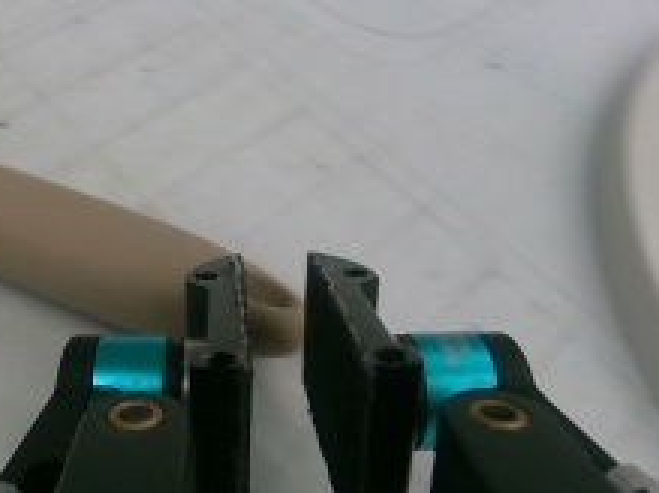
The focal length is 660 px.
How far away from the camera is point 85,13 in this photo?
166 millimetres

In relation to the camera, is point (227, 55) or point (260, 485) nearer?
point (260, 485)

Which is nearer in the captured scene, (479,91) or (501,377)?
(501,377)

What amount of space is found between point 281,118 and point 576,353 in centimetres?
8.2

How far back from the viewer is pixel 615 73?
0.199 m

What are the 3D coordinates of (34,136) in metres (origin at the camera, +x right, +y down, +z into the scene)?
(-0.066, -0.025, 0.139)

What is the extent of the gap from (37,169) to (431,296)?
0.088m

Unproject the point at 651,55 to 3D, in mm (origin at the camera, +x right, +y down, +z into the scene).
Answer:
(89, -54, 208)

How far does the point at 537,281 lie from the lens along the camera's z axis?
15.0 cm

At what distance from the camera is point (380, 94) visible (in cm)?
17.3

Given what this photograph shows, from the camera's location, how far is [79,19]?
6.48 inches

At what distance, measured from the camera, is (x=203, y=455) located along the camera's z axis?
2.81 inches

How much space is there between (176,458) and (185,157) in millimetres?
97

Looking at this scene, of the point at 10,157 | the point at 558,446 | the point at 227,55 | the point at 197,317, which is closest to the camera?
the point at 558,446

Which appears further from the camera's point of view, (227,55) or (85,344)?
(227,55)

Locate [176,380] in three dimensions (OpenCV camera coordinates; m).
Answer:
(-0.019, 0.017, 0.078)

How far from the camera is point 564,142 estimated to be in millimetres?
178

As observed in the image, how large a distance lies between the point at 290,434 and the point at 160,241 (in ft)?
0.138

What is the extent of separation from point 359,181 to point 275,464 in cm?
6.9

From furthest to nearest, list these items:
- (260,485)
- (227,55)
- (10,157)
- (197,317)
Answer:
(227,55) → (10,157) → (260,485) → (197,317)

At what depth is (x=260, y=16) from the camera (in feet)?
0.592

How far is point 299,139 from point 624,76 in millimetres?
98

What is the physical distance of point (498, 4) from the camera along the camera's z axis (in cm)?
20.7
